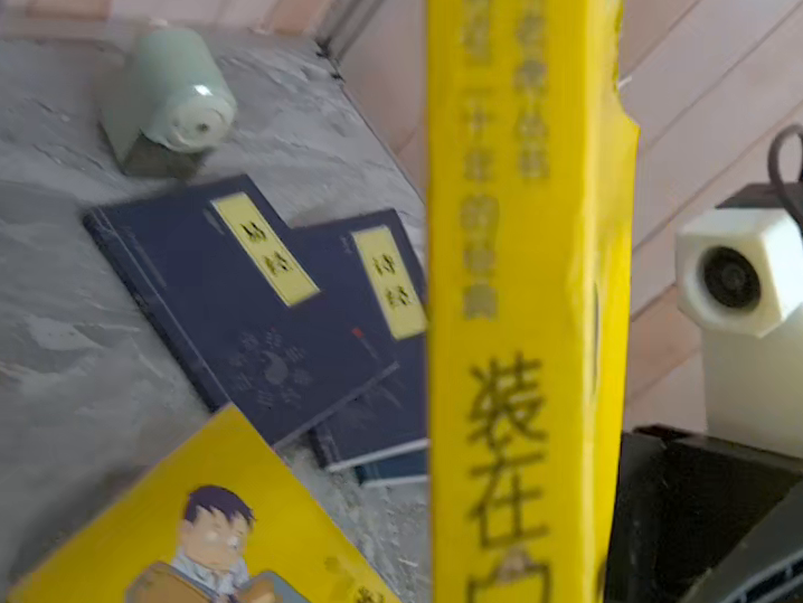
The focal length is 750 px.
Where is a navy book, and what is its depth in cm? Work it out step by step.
Position in the image: (260, 326)
Edge pixels: (181, 189), (332, 410)
Size in the image = √((332 - 181)² + (410 - 189)²) = 268 px
True size ≈ 17.9 cm
Distance from the camera = focal length × true size / size in the image = 750 × 17.9 / 268 = 50.1 cm
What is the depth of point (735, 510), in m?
0.226
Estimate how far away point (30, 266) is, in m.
0.431
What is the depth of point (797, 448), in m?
0.227
